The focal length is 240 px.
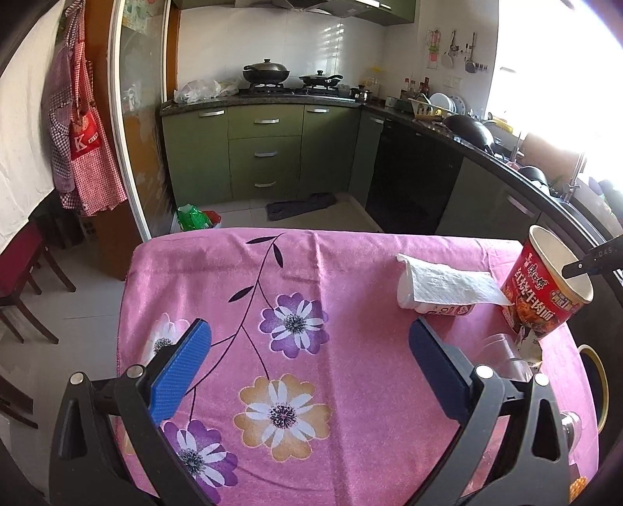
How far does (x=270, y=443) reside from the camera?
5.20 inches

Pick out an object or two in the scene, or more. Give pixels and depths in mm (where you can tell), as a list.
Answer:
- bottle cap [570,422]
- clear cup [502,354]
- bin [597,385]
- counter [415,125]: 954 mm

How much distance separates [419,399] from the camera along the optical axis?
0.16 metres

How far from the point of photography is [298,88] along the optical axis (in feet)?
4.67

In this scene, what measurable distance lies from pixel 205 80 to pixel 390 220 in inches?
60.42

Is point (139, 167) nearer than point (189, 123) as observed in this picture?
Yes

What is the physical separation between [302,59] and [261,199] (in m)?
1.18

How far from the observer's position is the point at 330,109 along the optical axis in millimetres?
1301

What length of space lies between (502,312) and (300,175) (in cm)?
149.3

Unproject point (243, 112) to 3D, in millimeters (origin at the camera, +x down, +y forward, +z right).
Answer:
(-821, 1166, -379)

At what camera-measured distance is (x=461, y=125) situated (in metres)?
0.79

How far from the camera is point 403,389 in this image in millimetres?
169

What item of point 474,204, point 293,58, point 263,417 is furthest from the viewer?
point 293,58

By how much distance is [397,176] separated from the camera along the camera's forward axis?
1.19m

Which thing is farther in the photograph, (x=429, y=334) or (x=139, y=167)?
(x=139, y=167)

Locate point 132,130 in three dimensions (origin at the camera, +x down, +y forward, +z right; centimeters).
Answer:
(-52.9, 70.5, -74.8)

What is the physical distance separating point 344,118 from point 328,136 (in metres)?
0.17

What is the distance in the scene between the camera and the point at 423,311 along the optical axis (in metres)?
0.22
